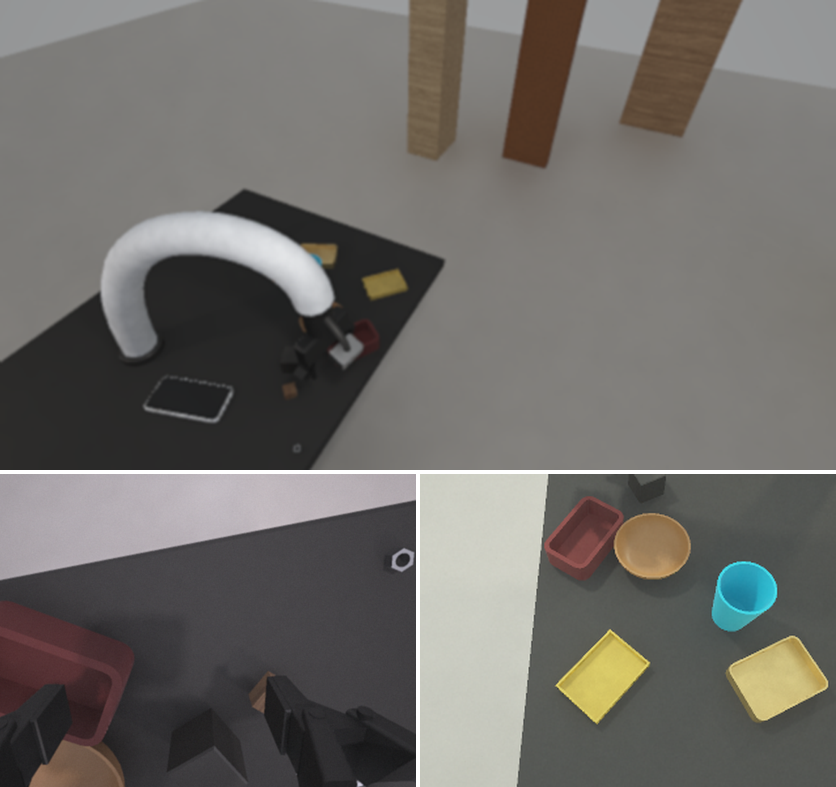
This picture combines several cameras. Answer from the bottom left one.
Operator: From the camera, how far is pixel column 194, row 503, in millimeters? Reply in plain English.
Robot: I'd estimate 709 mm.
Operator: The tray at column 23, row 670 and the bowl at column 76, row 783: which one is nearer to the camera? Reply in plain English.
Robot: The tray is nearer the lens.
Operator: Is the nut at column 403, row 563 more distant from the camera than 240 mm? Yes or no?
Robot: no
